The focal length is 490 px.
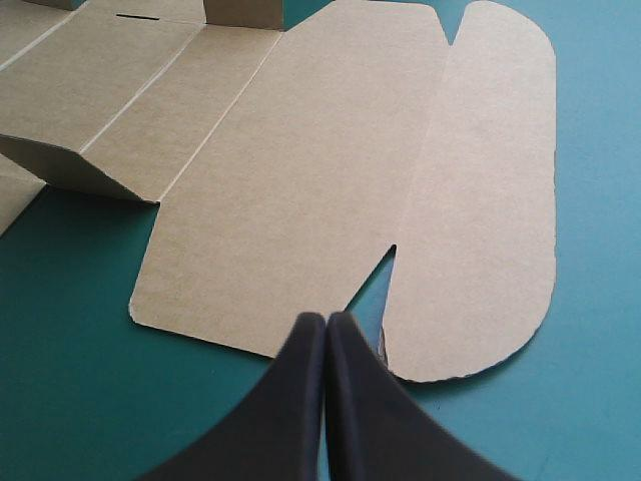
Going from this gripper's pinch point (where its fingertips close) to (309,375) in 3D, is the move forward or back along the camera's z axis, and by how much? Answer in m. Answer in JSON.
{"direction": "back", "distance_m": 0.034}

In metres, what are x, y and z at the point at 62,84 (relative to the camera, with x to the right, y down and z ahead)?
(-0.244, -0.126, 0.476)

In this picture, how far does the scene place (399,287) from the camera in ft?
1.02

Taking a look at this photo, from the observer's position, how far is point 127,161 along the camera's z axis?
0.40 m

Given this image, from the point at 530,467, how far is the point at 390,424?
0.690 ft

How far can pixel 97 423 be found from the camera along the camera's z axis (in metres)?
0.26

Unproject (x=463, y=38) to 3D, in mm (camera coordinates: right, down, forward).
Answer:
(149, -185, 517)

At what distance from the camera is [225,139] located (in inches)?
16.41

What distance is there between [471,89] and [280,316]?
28.6cm

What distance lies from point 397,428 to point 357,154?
0.34 meters

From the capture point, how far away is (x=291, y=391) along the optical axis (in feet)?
0.27

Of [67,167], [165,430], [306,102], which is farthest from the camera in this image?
[306,102]

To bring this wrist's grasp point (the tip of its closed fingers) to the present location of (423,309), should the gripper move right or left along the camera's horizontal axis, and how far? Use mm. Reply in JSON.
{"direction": "right", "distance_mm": 61}

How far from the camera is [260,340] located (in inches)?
11.41

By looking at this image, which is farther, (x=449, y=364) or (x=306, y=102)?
(x=306, y=102)

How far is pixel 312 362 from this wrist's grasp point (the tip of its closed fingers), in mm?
30

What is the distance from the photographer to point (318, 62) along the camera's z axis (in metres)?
0.49

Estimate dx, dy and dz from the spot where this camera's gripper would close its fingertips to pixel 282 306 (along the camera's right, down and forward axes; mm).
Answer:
(-24, 23, 182)

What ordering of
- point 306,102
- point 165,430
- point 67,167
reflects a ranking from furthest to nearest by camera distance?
point 306,102 > point 67,167 > point 165,430

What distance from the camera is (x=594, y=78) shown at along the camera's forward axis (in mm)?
459

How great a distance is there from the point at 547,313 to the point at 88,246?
30.2cm

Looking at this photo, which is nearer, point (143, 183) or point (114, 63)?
point (143, 183)

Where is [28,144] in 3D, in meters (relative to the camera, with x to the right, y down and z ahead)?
(-0.180, -0.045, 0.310)

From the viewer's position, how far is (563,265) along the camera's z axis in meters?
0.32

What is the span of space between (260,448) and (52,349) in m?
0.28

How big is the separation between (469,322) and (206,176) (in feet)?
0.72

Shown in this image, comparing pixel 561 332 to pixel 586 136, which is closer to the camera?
pixel 561 332
